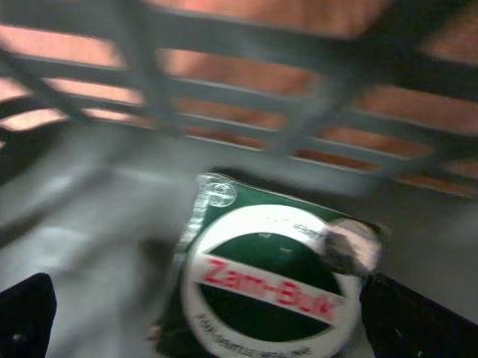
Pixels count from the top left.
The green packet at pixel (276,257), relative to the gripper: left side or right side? Right, as far as I can tell.
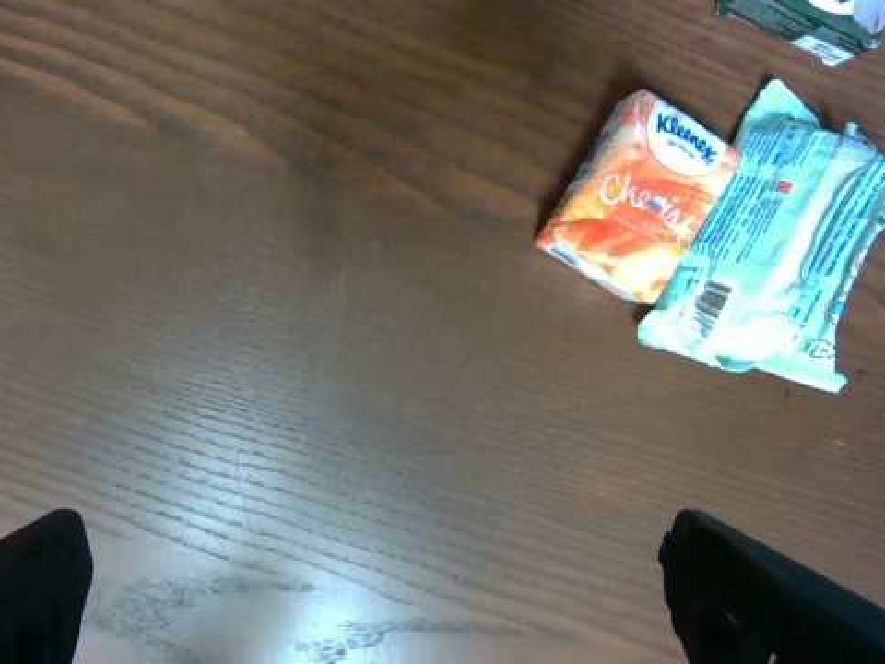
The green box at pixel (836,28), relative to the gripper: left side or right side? Right, as far as I can tell.
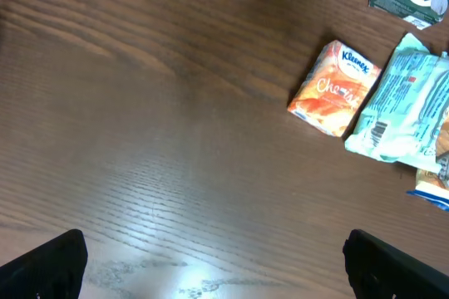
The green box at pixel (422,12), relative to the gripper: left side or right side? Right, as far as I can tell.
